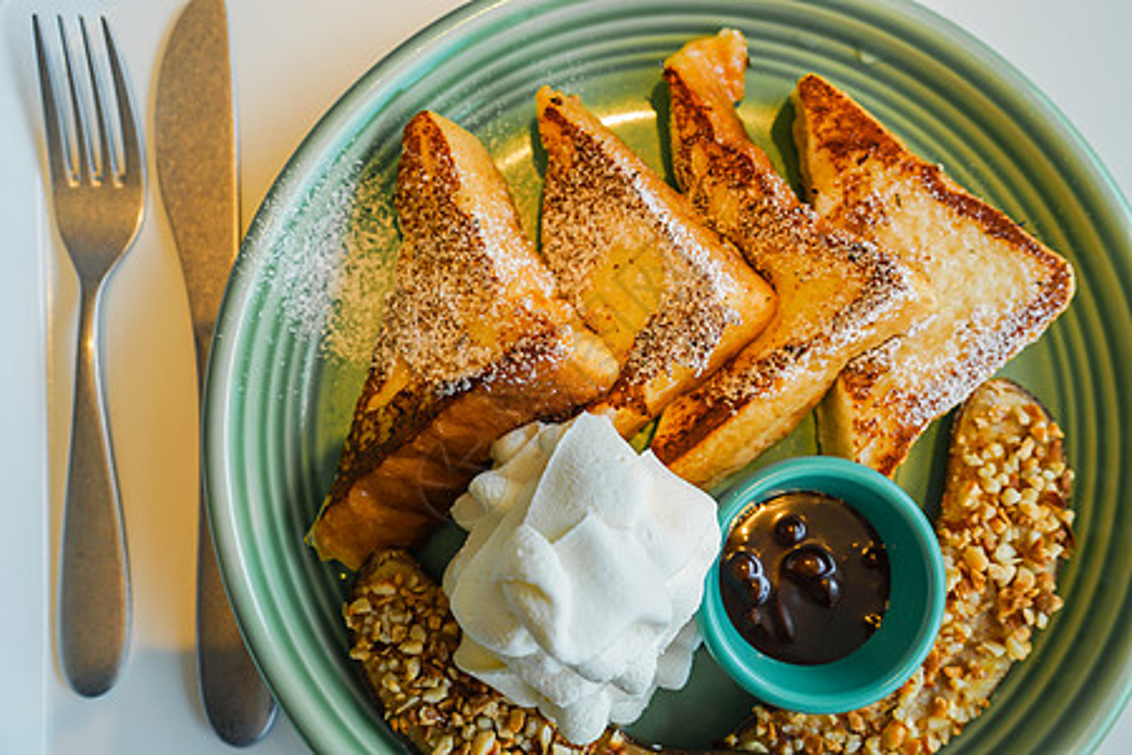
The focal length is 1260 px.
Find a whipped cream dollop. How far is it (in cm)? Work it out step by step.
Pixel: (579, 575)
Edge pixels: (579, 416), (582, 743)
Apparent size = √((582 - 579)² + (743 - 416)²) = 327 px
True size ≈ 8.2 cm
Depth = focal length · true size / apparent size = 1260 · 8.2 / 327 = 31.6 cm
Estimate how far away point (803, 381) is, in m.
0.351
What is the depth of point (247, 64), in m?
0.388
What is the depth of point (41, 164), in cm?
38.8
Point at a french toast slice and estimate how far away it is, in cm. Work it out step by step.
Pixel: (793, 262)
Edge pixels: (733, 31), (788, 429)
Apparent size = √((788 - 733)² + (429 - 31)²) = 402 px
True size ≈ 11.3 cm
Depth = focal length · true size / apparent size = 1260 · 11.3 / 402 = 35.4 cm
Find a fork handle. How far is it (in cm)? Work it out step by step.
Pixel: (94, 529)
Edge pixels: (84, 283), (94, 695)
Apparent size = √((94 - 84)² + (695 - 283)²) = 412 px
True size ≈ 12.4 cm
Depth = focal length · true size / apparent size = 1260 · 12.4 / 412 = 37.9 cm
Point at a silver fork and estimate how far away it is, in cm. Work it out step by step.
Pixel: (94, 252)
Edge pixels: (84, 21), (94, 695)
Apparent size = √((94 - 84)² + (695 - 21)²) = 674 px
True size ≈ 20.6 cm
Depth = focal length · true size / apparent size = 1260 · 20.6 / 674 = 38.5 cm
